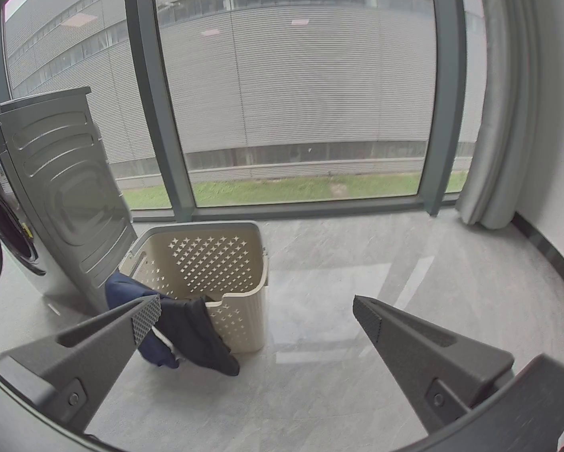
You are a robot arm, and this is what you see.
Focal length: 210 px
<question>Could you estimate how far the basket at (x=211, y=263) is from the camera? Tell me briefly.</question>
<answer>Looks like 68.4 cm.</answer>
<question>Tell me how far into the scene the point at (x=321, y=104) sits, measured from the camera. Tell me briefly.</question>
<answer>91.1 cm or so.</answer>
<question>Compute the depth of the point at (x=111, y=162) in camera coordinates. Tell me briefly.</question>
<answer>Estimated at 99.7 cm.</answer>
